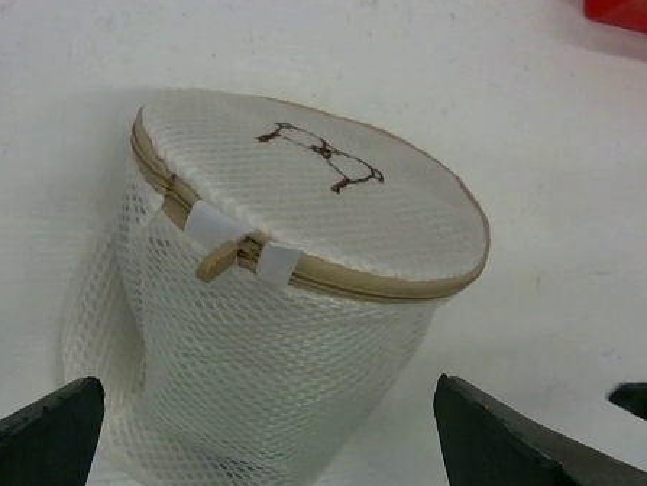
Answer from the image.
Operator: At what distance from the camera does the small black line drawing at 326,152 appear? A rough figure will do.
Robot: I'd estimate 24 cm.
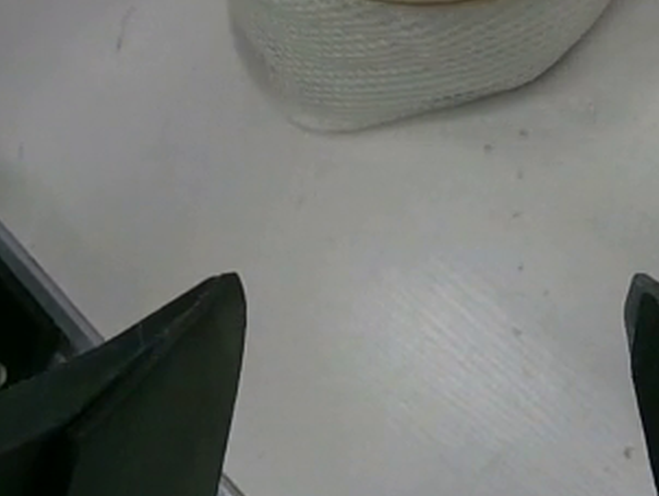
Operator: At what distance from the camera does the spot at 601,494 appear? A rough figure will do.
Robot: I'd estimate 29 cm.
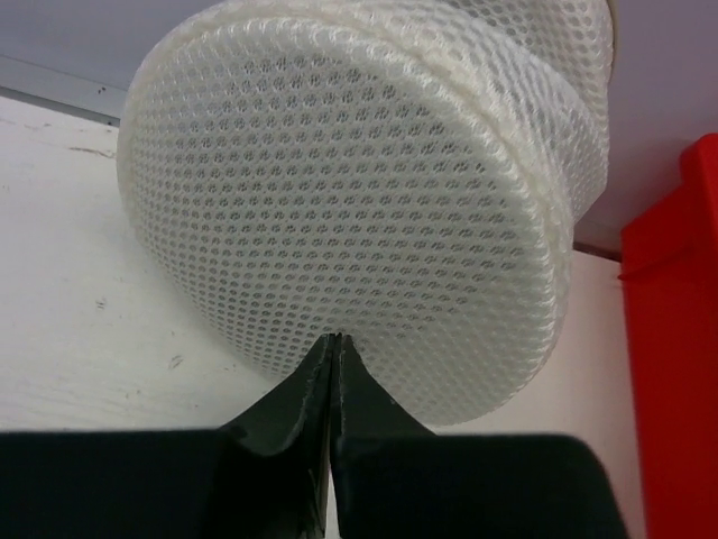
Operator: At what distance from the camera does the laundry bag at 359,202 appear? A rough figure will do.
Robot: I'd estimate 12 cm.
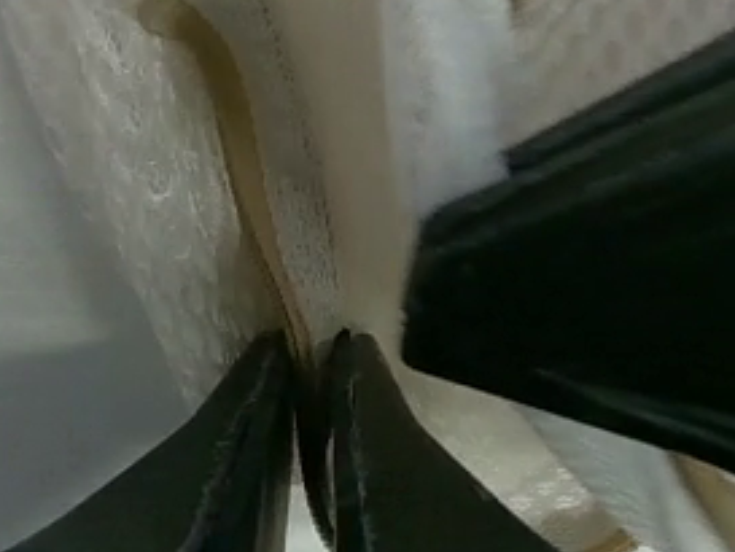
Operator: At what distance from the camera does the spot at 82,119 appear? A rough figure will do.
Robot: I'd estimate 12 cm.
